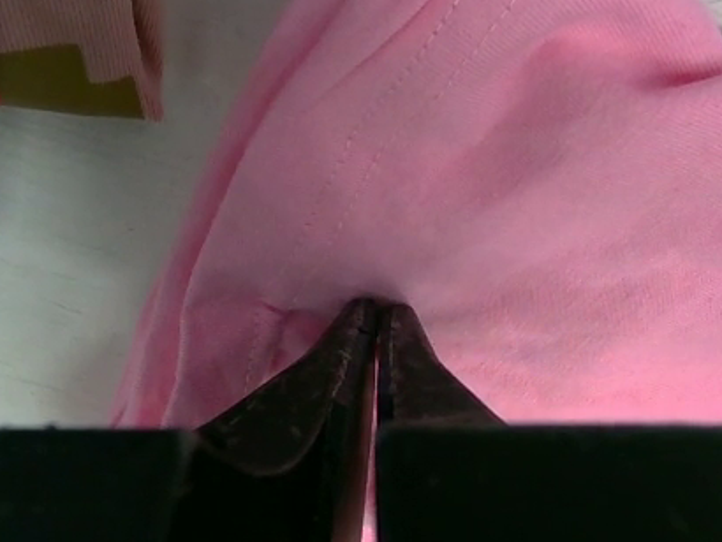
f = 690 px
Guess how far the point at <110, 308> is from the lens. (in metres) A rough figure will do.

Maybe 0.16 metres.

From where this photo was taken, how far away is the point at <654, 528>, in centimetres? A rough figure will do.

It's roughly 3 centimetres from the lens.

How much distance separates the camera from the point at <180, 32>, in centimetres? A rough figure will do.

Somewhere near 12 centimetres.

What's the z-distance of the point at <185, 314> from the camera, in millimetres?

Looks like 144 millimetres.

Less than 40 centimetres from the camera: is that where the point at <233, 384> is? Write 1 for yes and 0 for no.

1

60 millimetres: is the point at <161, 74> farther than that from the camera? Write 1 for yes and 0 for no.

1

